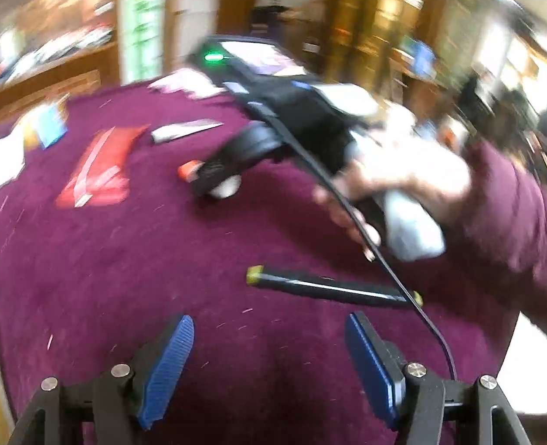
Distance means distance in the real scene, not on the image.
Compute the norm of the vector from the spot at pixel (154,321) to the spot at pixel (284,120). Answer: 6.4 in
Estimate the camera's range to the spot at pixel (284,120). Answer: 5.9 in
Please tell me whether the spot at pixel (383,431) or the spot at pixel (300,299) is farther from the camera. Answer: The spot at pixel (300,299)
Which is nearer to the camera, would you say: the spot at pixel (282,422) or the spot at pixel (147,72)? Answer: The spot at pixel (282,422)
delta depth the spot at pixel (66,236) vs the spot at pixel (154,321)? Answer: 1.6 in
Give an estimate of the distance between the spot at pixel (282,422) and the spot at pixel (66,236). Answer: 10.0 in
